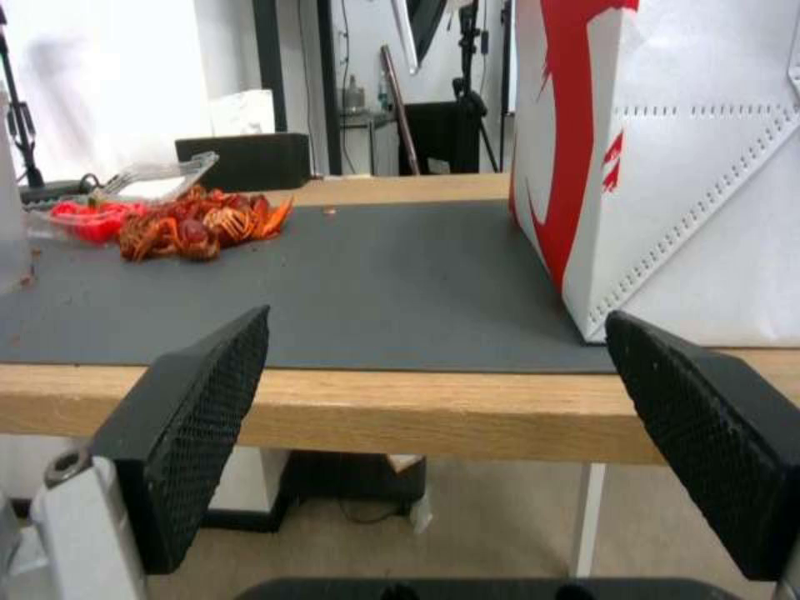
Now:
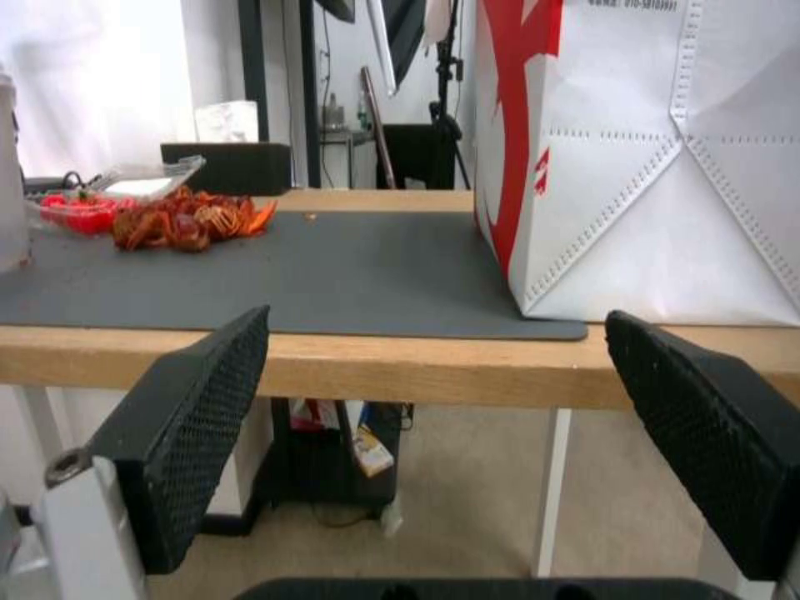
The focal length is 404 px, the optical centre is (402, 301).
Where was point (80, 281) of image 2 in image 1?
[80, 302]
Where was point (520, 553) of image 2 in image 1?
[556, 552]
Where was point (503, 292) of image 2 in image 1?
[555, 307]
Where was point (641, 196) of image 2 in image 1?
[744, 186]
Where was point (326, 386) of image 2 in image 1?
[346, 437]
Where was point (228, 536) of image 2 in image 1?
[258, 532]
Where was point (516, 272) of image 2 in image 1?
[575, 286]
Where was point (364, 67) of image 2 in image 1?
[384, 46]
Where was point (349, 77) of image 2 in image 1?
[369, 58]
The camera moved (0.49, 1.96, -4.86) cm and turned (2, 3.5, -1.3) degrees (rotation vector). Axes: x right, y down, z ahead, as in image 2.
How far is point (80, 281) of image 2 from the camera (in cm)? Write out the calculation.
Same point in image 1: (80, 302)
Lens distortion: small
Without the rotation = (80, 302) rotated by (-2, -3.5, 1.3) degrees = (37, 309)
Shift in x = 37 − 80 = -43 px
Pixels from centre = 37 − 402 = -365 px
Depth = (focal length × move right − pixels from centre × move ahead) / shift = (404 × 0.49 − (-365) × (-4.86)) / (-43) = (197.96 − 1773.9) / (-43) = -1575.94 / (-43) = 36.6 cm
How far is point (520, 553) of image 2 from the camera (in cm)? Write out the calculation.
Same point in image 1: (556, 552)
Lens distortion: small, but non-square pixels can throw off triangulation
Depth ≈ 115.9 cm
